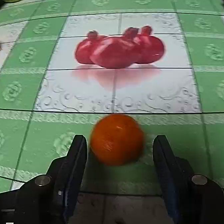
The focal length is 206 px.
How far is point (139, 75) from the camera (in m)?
0.176
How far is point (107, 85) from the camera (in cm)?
17.3
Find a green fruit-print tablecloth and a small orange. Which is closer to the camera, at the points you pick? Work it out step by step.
Green fruit-print tablecloth: pixel (148, 13), depth ≈ 23.7 cm
Small orange: pixel (116, 139), depth ≈ 11.5 cm
Comparison: 11.5 < 23.7
Closer: small orange
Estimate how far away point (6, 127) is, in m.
0.155
